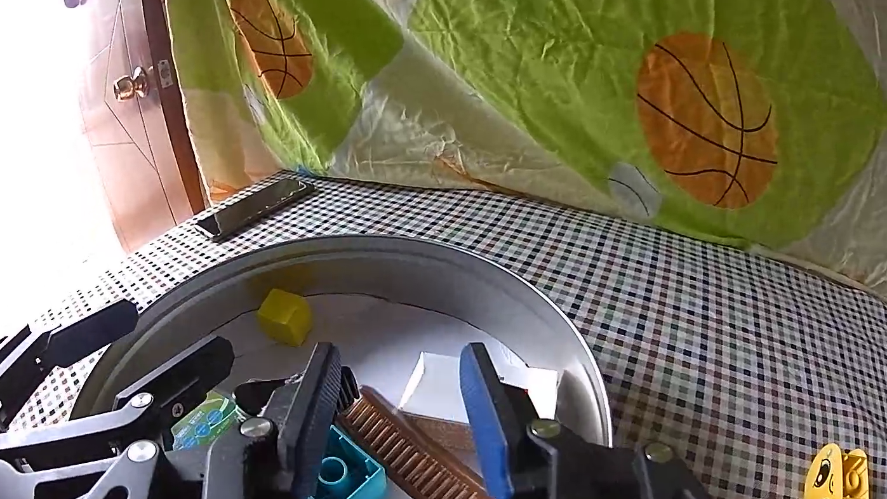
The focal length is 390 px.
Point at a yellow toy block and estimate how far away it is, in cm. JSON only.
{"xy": [285, 315], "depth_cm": 25.0}
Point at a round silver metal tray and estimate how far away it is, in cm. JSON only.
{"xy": [440, 277], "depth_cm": 25.6}
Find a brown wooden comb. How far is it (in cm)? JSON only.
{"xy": [416, 461], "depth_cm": 16.5}
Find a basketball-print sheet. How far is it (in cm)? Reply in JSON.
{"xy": [634, 17], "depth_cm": 24.0}
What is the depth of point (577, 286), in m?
0.296
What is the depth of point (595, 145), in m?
0.336
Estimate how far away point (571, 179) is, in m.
0.381
